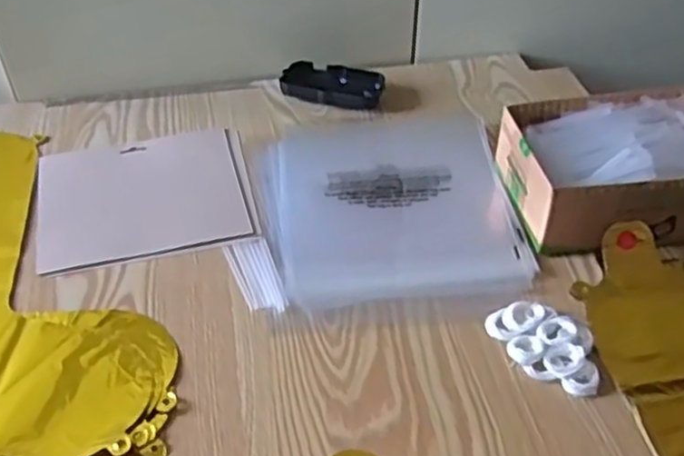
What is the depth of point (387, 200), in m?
0.653
